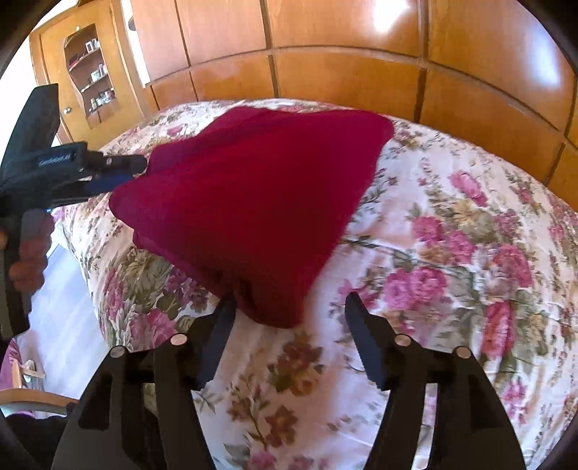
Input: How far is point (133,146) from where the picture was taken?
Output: 44.8 cm.
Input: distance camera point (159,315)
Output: 16.2 cm.
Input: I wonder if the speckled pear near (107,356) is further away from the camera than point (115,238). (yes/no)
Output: No speckled pear in this image.
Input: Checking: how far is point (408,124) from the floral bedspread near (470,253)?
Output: 31.3 cm.
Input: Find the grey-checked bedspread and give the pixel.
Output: Can't see any grey-checked bedspread.
